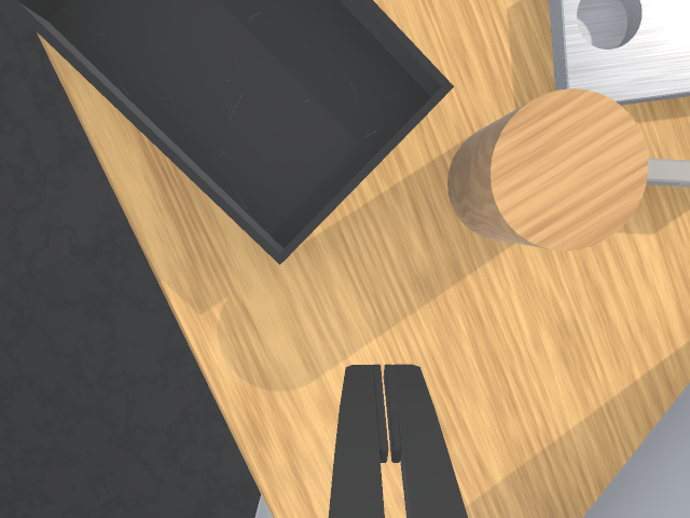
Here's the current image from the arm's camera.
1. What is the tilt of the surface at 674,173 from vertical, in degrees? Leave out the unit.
90
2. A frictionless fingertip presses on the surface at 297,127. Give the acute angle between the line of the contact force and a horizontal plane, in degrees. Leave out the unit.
90
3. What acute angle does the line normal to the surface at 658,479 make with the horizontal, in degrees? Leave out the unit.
0
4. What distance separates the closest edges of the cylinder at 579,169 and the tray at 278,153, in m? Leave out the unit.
0.018
